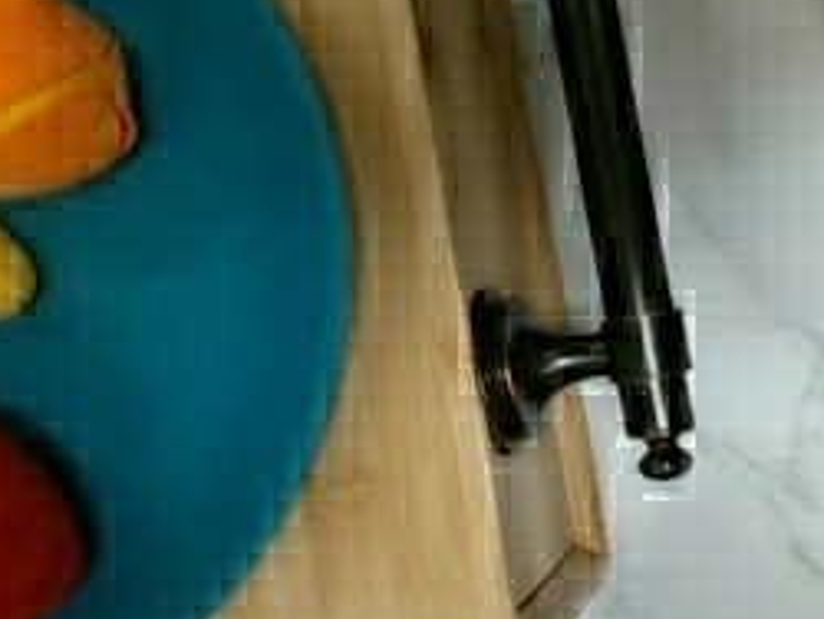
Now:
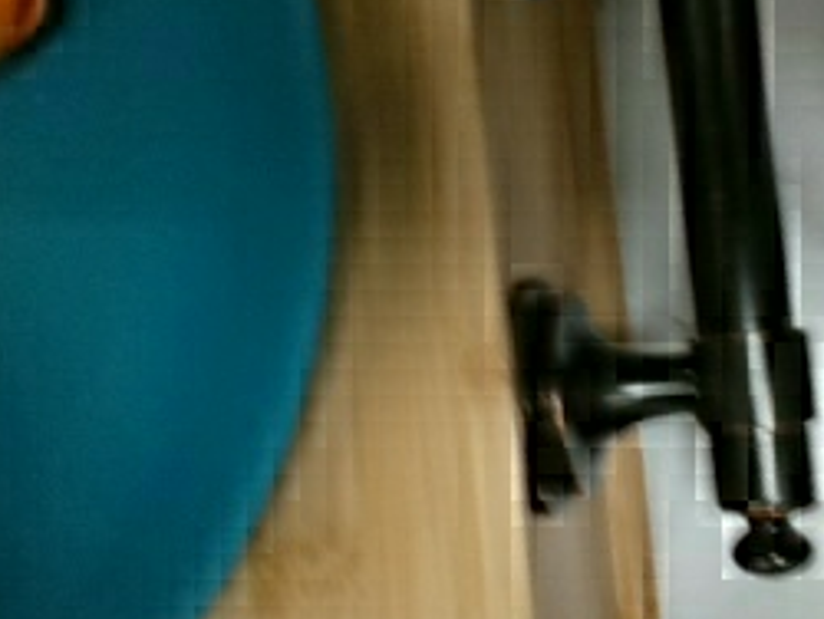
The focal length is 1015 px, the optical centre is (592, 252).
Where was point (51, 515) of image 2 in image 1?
[166, 479]
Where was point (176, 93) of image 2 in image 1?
[230, 186]
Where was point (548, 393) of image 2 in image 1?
[501, 368]
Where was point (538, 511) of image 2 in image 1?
[503, 453]
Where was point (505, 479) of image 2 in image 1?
[475, 434]
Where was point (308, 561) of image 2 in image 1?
[346, 494]
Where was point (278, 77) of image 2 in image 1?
[302, 174]
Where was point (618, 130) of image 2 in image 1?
[549, 165]
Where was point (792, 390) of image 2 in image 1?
[673, 351]
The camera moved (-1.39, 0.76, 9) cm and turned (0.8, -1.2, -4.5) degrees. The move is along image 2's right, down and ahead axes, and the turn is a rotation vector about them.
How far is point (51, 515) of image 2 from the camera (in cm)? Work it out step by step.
Same point in image 1: (166, 479)
Lens distortion: small
Corrected for the turn = (166, 479) rotated by (-0.8, 1.2, 4.5) degrees = (173, 459)
Disparity in x = 173 - 51 = 122 px
Pixels from centre = 173 - 592 = -419 px
Depth = (focal length × move right - pixels from centre × move ahead) / disparity = (1015 × (-1.39) - (-419) × 9) / 122 = (-1410.85 - (-3771)) / 122 = 2360.15 / 122 = 19.3 cm
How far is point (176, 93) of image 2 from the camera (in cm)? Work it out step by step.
Same point in image 1: (230, 186)
Lens distortion: small
Corrected for the turn = (230, 186) rotated by (-0.8, 1.2, 4.5) degrees = (260, 173)
Disparity in x = 260 - 176 = 84 px
Pixels from centre = 260 - 592 = -332 px
Depth = (focal length × move right - pixels from centre × move ahead) / disparity = (1015 × (-1.39) - (-332) × 9) / 84 = (-1410.85 - (-2988)) / 84 = 1577.15 / 84 = 18.8 cm
